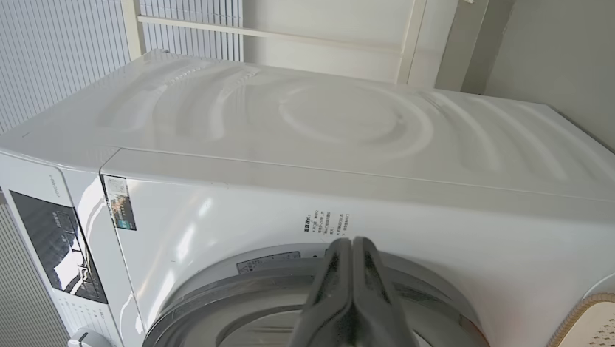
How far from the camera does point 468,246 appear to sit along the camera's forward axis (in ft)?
1.188

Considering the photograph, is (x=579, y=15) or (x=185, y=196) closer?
(x=185, y=196)

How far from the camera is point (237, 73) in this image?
0.623 m

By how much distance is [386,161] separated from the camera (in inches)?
16.23

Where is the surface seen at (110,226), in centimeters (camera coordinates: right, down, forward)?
(-19.8, 5.4, 38.1)

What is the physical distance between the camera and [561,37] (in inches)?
26.44

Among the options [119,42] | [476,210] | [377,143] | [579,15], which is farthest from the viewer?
[119,42]

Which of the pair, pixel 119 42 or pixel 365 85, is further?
pixel 119 42

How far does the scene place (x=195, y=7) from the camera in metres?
1.057

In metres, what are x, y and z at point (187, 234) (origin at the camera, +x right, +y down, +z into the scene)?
(-0.120, 0.062, 0.377)

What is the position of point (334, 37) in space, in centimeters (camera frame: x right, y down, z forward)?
(7.8, -39.1, 106.0)

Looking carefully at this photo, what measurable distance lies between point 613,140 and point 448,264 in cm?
37.0

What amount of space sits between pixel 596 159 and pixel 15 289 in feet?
7.091

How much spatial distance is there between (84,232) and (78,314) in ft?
0.455

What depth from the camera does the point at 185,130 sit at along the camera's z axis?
433mm

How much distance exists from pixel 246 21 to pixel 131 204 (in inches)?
32.78

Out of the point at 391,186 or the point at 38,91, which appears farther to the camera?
the point at 38,91

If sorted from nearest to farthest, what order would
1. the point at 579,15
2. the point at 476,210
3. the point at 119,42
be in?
the point at 476,210 → the point at 579,15 → the point at 119,42

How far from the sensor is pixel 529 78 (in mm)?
775

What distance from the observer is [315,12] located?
103.3 centimetres

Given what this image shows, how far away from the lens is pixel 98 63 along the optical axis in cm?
116.8

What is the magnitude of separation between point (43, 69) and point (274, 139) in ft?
3.675

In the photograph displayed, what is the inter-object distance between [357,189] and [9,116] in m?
1.403
